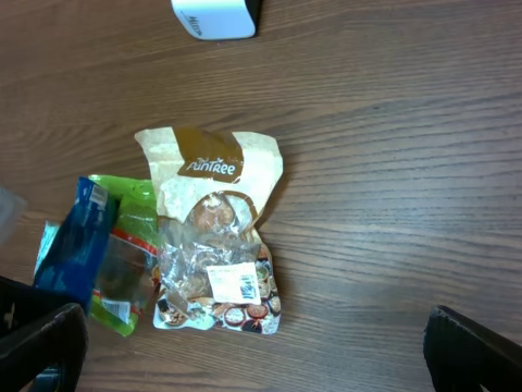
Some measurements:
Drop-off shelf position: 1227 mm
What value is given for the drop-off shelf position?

The drop-off shelf position is 1227 mm.

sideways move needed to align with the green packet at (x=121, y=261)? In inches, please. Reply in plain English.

For the green packet at (x=121, y=261): 5.8 inches to the left.

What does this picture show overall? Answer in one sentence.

A cream and brown snack bag lies on a dark wooden surface next to green and blue packets, with a white and black object at the top edge.

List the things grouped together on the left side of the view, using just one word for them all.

Packets

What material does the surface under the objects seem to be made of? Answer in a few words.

Dark brown wood

